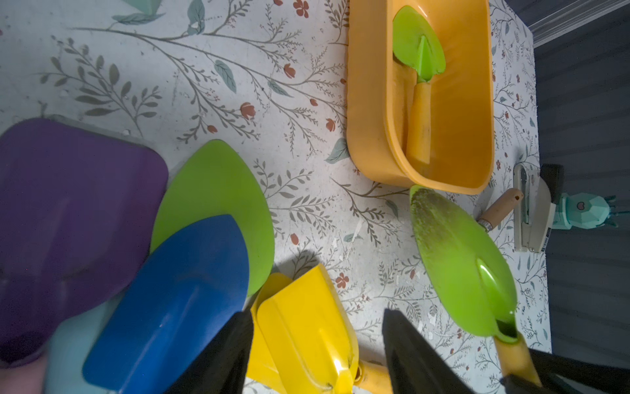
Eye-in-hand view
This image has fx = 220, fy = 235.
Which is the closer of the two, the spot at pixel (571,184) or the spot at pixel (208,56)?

spot at pixel (208,56)

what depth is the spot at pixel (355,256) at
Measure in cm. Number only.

21.4

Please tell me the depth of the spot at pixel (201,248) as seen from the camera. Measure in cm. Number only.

12.8

